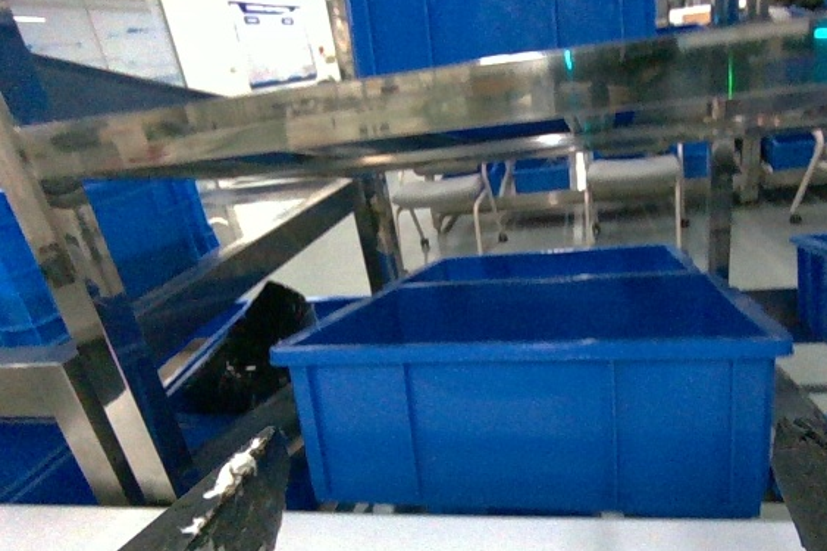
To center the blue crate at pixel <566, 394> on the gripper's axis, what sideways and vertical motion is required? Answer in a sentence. In the gripper frame, pointing the fingers straight at the blue crate at pixel <566, 394> calls for a shift of 66 millimeters to the right and 264 millimeters down.
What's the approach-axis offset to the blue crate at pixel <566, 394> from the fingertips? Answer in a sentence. Measured along the approach axis, the fingertips are short of the blue crate at pixel <566, 394> by 338 millimeters.
